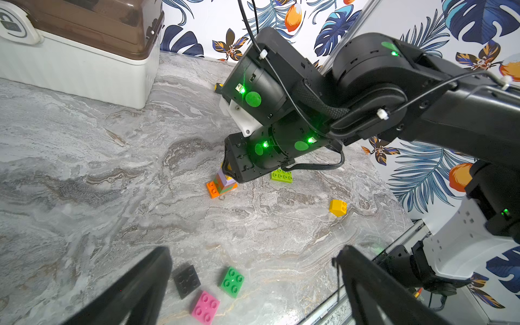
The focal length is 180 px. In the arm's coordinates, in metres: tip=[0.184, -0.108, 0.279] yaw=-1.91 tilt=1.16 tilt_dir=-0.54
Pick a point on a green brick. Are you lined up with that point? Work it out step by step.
Green brick: at (233, 280)
Where the gripper would land if lowered straight down: (188, 285)
Error right in the picture ≈ 0.072 m
Error up in the picture ≈ 0.009 m
Picture right, in the arm's axes = (cos(yaw), sin(yaw)) = (cos(-1.91), sin(-1.91)) = (-0.333, -0.943)
Picture up, in the arm's axes = (-sin(yaw), cos(yaw)) = (0.943, -0.333)
Move = error right × picture right + error up × picture up = 0.072 × (-0.333, -0.943) + 0.009 × (0.943, -0.333) = (-0.015, -0.071) m
Goal = tip + move = (0.184, -0.108) + (-0.015, -0.071) = (0.169, -0.179) m
Distance to move = √((-0.015)² + (-0.071)²) = 0.073 m
Lined up (within 0.02 m)? 0.073 ≥ 0.02, so no
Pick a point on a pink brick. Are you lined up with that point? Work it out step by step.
Pink brick: at (206, 307)
Where the gripper would land if lowered straight down: (188, 285)
Error right in the picture ≈ 0.033 m
Error up in the picture ≈ -0.025 m
Picture right, in the arm's axes = (cos(yaw), sin(yaw)) = (cos(-1.91), sin(-1.91)) = (-0.333, -0.943)
Picture up, in the arm's axes = (-sin(yaw), cos(yaw)) = (0.943, -0.333)
Move = error right × picture right + error up × picture up = 0.033 × (-0.333, -0.943) + (-0.025) × (0.943, -0.333) = (-0.035, -0.023) m
Goal = tip + move = (0.184, -0.108) + (-0.035, -0.023) = (0.149, -0.131) m
Distance to move = √((-0.035)² + (-0.023)²) = 0.042 m
Lined up (within 0.02 m)? 0.042 ≥ 0.02, so no
